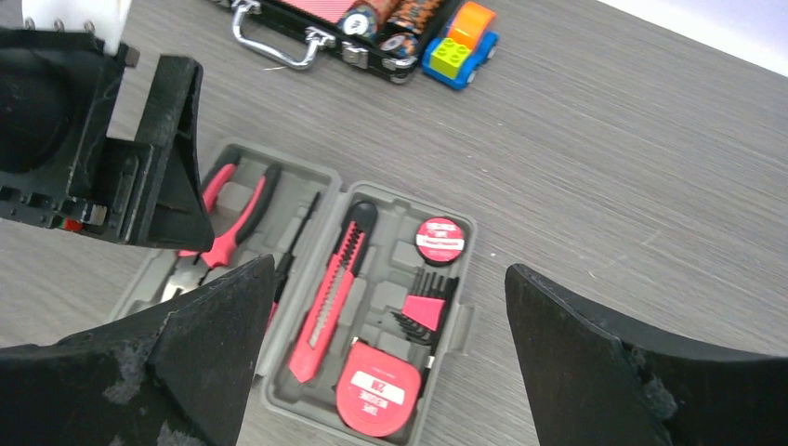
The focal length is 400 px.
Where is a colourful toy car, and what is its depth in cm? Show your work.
Position in the image: (461, 50)
Edge pixels: (445, 30), (484, 63)
Apparent size = √((484 - 445)² + (63 - 30)²) = 51 px
Physical size ≈ 5.6 cm
Distance = focal length × physical size / apparent size = 400 × 5.6 / 51 = 43.9 cm
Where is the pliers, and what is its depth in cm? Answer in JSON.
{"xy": [195, 264], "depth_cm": 33.0}
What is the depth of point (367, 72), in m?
0.453
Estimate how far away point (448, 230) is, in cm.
35.9
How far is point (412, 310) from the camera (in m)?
0.333
